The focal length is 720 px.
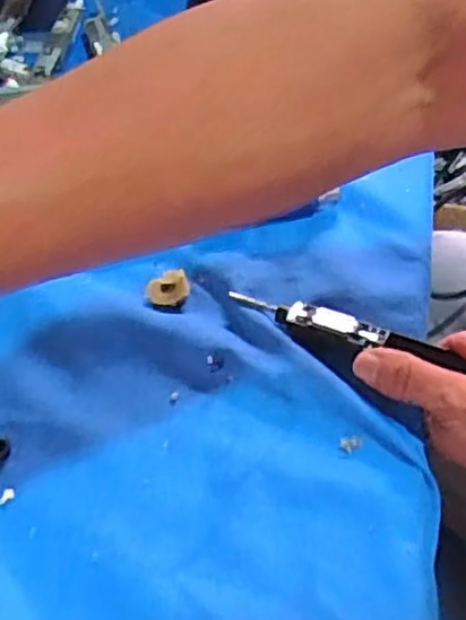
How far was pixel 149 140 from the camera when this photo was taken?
0.235 meters

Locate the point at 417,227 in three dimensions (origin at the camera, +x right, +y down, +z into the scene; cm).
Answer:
(11.5, -5.1, 43.9)

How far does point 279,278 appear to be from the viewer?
1.450 ft

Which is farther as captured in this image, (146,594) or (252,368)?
(252,368)

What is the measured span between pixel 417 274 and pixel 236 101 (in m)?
0.228

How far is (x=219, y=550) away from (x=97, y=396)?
10.6 centimetres

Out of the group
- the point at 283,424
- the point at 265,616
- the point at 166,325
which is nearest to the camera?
the point at 265,616

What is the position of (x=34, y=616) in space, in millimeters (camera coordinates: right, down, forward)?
(-83, 127, 364)

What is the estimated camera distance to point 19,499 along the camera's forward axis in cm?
39.8

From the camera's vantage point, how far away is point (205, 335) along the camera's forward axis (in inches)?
16.83

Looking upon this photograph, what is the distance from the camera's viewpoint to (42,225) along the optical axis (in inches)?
9.33

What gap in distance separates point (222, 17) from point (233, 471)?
22.9 cm

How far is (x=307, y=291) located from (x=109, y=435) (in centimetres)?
13.1

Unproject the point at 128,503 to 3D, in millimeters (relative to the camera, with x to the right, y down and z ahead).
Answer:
(-48, 89, 388)

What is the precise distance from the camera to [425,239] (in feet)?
1.438

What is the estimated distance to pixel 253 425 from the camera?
395 mm

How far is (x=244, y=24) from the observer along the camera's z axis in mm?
241

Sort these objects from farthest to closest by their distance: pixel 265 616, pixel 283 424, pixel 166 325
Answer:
pixel 166 325, pixel 283 424, pixel 265 616

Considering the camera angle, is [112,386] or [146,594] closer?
[146,594]

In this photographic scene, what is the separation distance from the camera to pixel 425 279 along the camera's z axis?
0.429 meters

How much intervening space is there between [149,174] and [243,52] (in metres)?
0.053

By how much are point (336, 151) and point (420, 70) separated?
0.044m

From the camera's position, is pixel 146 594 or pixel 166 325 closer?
pixel 146 594
